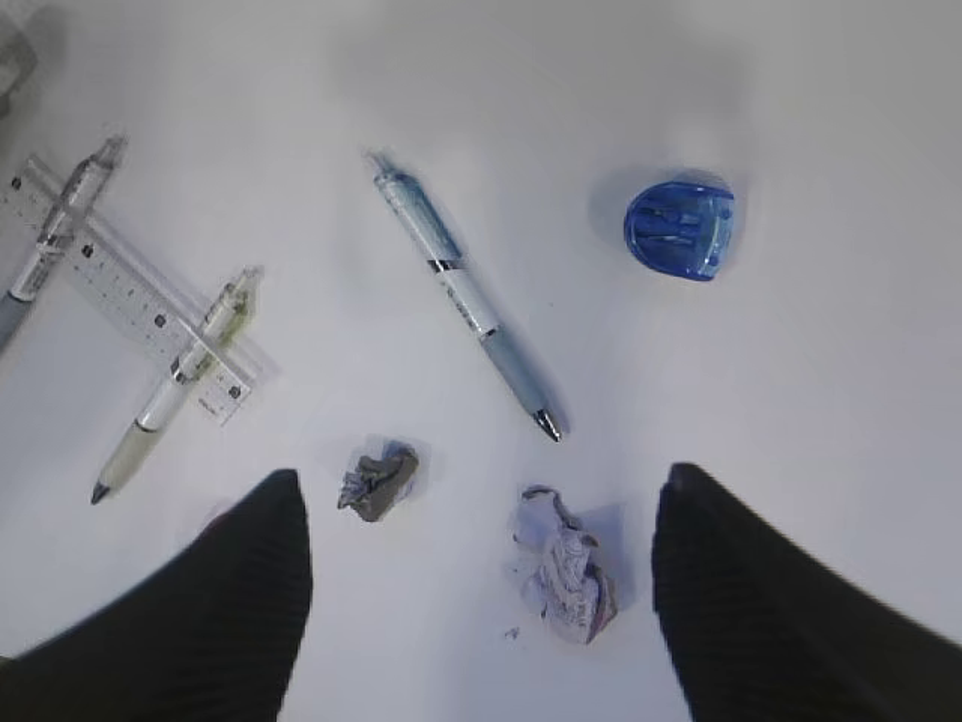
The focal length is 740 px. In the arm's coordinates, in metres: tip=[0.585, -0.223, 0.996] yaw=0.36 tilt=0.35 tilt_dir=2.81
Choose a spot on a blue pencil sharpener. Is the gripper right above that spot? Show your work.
Blue pencil sharpener: pixel (680, 221)
Where the gripper would land: (595, 297)
Offset right in the picture ≈ 0.033 m
Offset up in the picture ≈ 0.033 m
Picture right, in the arm's axes = (cos(yaw), sin(yaw)) = (cos(0.36), sin(0.36)) = (0.936, 0.352)
Picture up, in the arm's axes = (-sin(yaw), cos(yaw)) = (-0.352, 0.936)
Move = offset right × picture right + offset up × picture up = 0.033 × (0.936, 0.352) + 0.033 × (-0.352, 0.936) = (0.019, 0.043) m
Target = tip + move = (0.585, -0.223) + (0.019, 0.043) = (0.604, -0.180) m
Length of the move = √(0.019² + 0.043²) = 0.047 m
Lined up (within 0.02 m)? 0.047 ≥ 0.02, so no
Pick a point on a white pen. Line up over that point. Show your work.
White pen: pixel (229, 312)
Where the gripper would land: (595, 297)
Offset right in the picture ≈ -0.169 m
Offset up in the picture ≈ -0.012 m
Picture right, in the arm's axes = (cos(yaw), sin(yaw)) = (cos(0.36), sin(0.36)) = (0.936, 0.352)
Picture up, in the arm's axes = (-sin(yaw), cos(yaw)) = (-0.352, 0.936)
Move = offset right × picture right + offset up × picture up = -0.169 × (0.936, 0.352) + (-0.012) × (-0.352, 0.936) = (-0.154, -0.071) m
Target = tip + move = (0.585, -0.223) + (-0.154, -0.071) = (0.431, -0.294) m
Length of the move = √((-0.154)² + (-0.071)²) = 0.170 m
Lined up already (within 0.02 m)? 0.170 ≥ 0.02, so no
